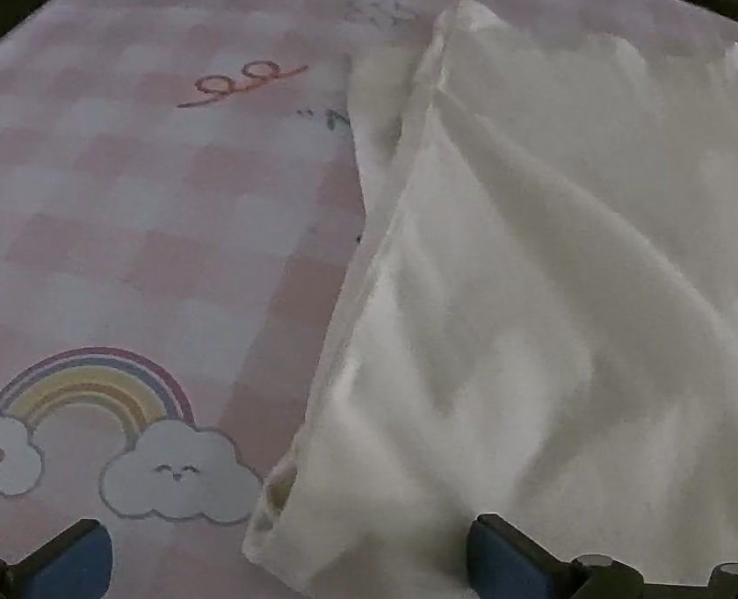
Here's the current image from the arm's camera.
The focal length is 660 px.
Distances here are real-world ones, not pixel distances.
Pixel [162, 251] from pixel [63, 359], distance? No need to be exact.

5 cm

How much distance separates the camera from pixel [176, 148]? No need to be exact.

26 cm

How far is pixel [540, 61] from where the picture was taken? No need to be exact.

30 cm

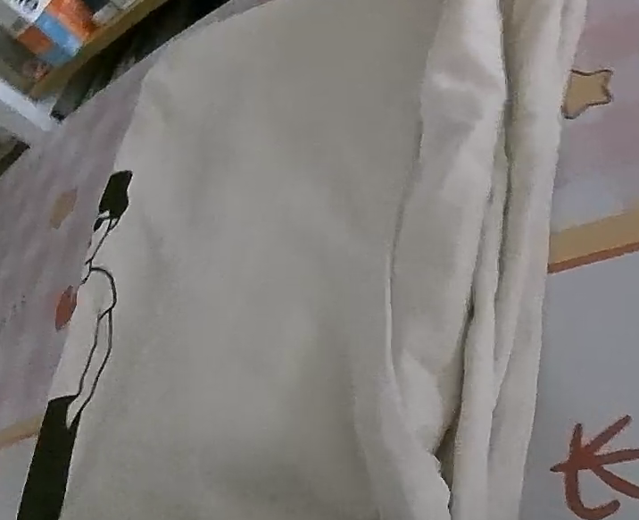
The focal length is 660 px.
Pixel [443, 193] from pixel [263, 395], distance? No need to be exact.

8 cm

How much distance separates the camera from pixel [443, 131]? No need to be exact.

19 cm

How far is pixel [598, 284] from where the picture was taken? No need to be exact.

18 cm

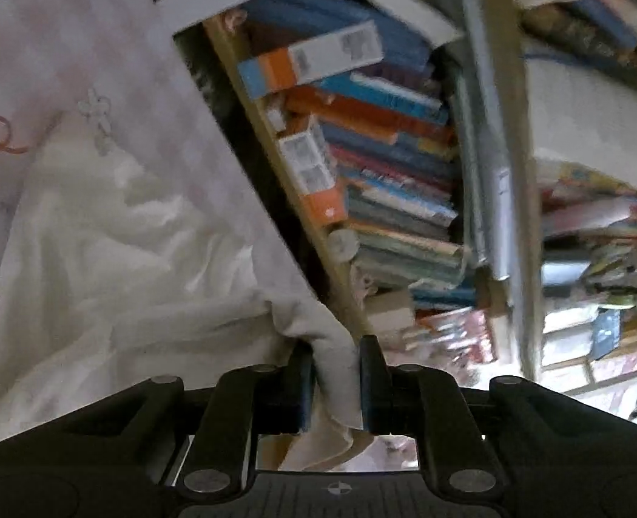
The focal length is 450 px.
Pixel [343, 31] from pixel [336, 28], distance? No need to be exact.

7 cm

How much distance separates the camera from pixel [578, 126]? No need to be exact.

41 cm

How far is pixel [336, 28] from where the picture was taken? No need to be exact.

47 cm

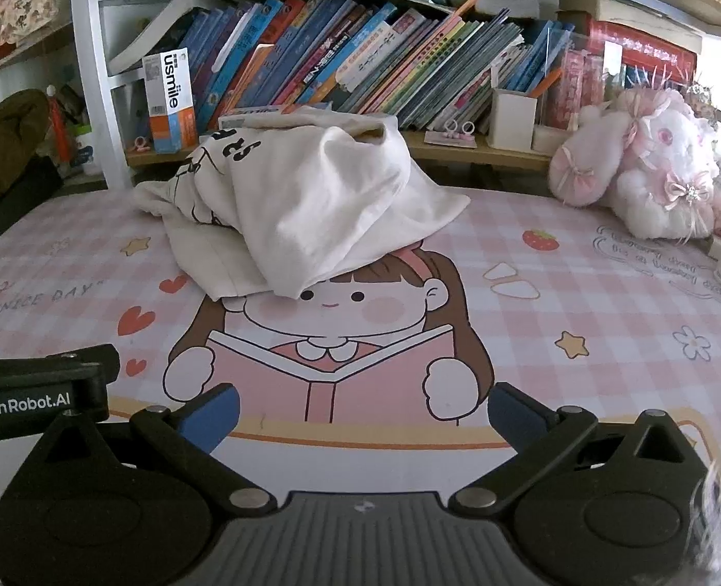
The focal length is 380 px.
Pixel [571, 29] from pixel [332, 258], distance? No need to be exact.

44 cm

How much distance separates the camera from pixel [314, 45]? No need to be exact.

42 cm

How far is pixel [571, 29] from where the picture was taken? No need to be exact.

35 cm

